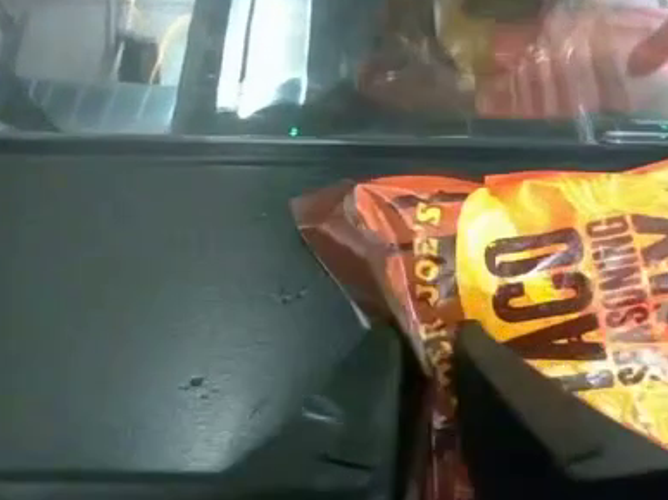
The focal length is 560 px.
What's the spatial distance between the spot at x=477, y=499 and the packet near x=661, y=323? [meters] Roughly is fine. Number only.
0.04
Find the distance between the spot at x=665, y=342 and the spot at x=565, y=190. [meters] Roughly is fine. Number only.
0.03
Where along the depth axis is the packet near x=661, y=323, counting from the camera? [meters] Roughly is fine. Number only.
0.09
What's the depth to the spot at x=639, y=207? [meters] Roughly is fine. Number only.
0.10
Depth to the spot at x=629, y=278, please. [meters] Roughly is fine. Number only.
0.09
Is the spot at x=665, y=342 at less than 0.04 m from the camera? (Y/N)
N.
